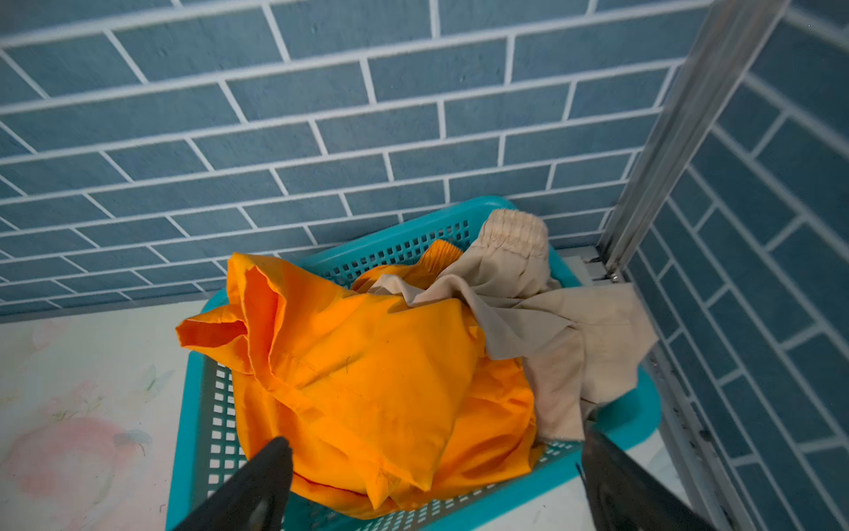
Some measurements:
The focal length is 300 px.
Which horizontal way, in image terms, does the teal basket seen at (186, 414) need to be moved to align with the gripper?

right

Toward the teal basket seen at (186, 414) in the image: is the beige shorts seen at (551, 322) moved up or down?

down

Imagine someone sliding the beige shorts seen at (551, 322) over to the teal basket seen at (186, 414). Right or left, in the image?

left

In the camera's frame, what displacement brings the teal basket seen at (186, 414) to where the orange shorts seen at (367, 376) is? Give left/right, up/down and forward/back. Report lengths in centimeters.

16.0 centimetres to the right, then 4.5 centimetres up, then 4.9 centimetres back

Is 20 centimetres forward too far, in the sense that the gripper's fingertips would go past the beige shorts seen at (551, 322)? Answer yes or no.

yes

